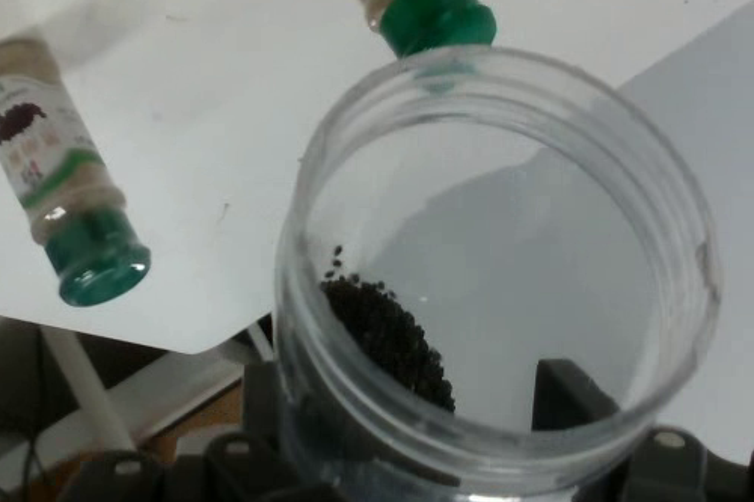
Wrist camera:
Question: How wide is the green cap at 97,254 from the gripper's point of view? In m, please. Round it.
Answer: 0.03 m or so.

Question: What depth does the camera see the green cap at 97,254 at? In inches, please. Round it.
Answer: Somewhere near 13 in.

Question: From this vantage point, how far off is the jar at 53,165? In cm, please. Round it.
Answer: That's 34 cm.

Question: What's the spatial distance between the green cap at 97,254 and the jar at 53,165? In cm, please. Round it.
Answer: Around 4 cm, point to point.

